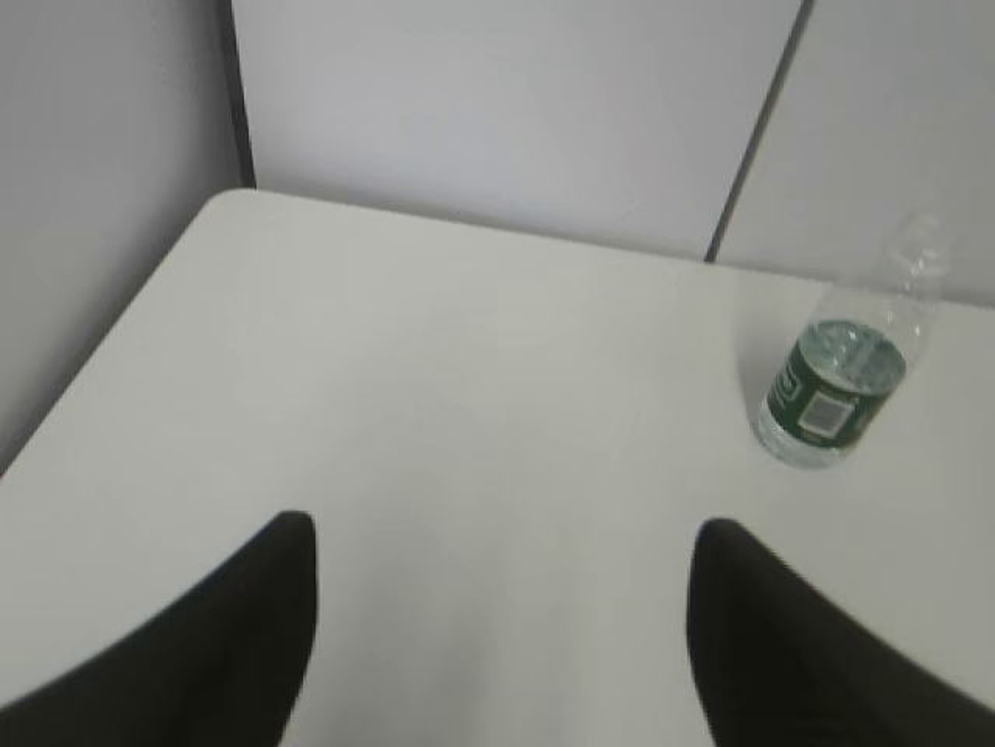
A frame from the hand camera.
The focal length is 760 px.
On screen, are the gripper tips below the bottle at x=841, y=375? yes
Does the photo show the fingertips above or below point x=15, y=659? above
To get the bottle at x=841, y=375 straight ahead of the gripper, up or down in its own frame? down
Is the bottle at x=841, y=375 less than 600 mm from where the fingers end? yes
